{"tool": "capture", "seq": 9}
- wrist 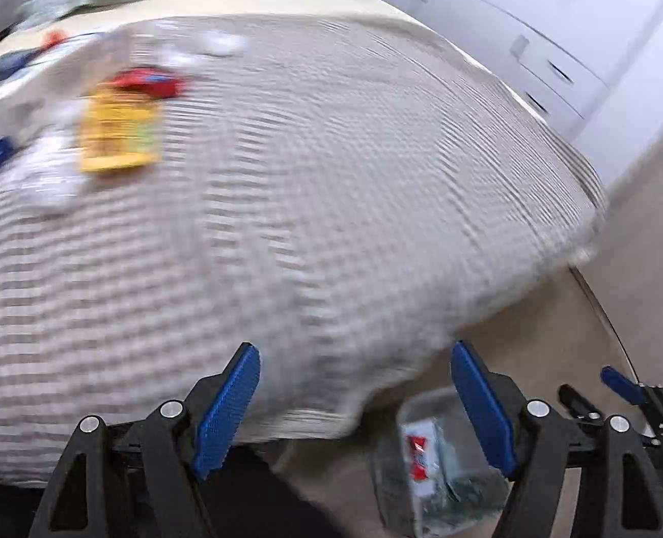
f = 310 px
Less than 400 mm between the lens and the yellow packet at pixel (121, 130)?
Yes.
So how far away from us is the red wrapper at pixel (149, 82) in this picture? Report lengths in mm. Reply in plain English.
About 256 mm.
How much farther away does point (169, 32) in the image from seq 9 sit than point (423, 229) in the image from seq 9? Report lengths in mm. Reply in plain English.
Roughly 42 mm.
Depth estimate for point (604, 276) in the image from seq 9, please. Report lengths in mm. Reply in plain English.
960 mm, roughly.
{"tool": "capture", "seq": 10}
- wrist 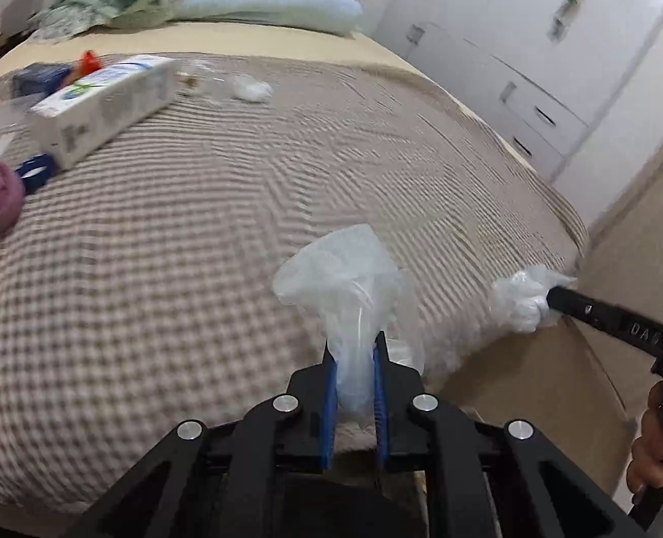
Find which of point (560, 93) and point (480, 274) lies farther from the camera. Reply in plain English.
That would be point (560, 93).
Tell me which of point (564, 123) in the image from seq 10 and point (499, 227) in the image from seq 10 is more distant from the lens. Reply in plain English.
The farther one is point (564, 123) in the image from seq 10.
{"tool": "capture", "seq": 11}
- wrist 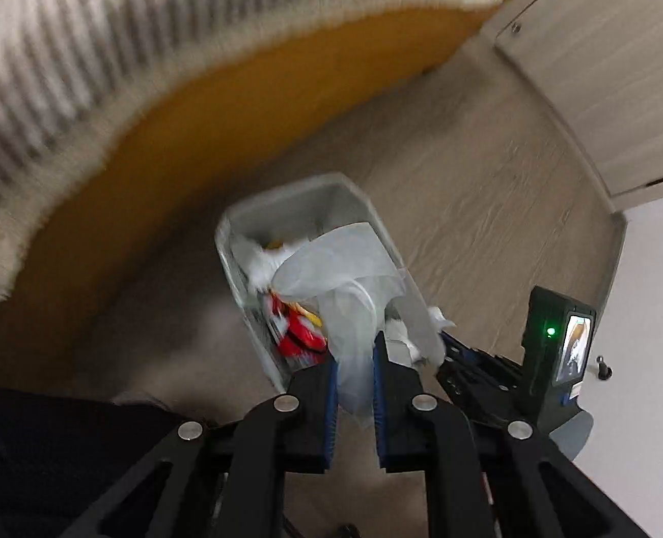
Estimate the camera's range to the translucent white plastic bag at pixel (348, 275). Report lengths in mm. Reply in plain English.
Around 124 mm.
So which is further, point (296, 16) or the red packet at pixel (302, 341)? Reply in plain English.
It's the red packet at pixel (302, 341).
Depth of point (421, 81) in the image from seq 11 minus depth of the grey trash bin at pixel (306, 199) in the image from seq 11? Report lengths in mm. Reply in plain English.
253 mm.
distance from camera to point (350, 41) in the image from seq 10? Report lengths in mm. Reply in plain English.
Approximately 1142 mm.
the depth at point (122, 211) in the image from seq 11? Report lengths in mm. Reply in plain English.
Maybe 280 mm.
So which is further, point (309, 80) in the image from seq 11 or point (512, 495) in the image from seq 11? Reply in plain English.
Farther: point (309, 80) in the image from seq 11
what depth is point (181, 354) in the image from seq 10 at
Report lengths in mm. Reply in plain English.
193 mm from the camera.
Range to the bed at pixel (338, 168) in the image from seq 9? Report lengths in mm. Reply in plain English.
Approximately 286 mm.
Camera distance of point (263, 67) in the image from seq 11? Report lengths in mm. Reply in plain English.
About 241 mm from the camera.
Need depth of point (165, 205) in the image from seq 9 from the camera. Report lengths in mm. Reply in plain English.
Around 205 mm.
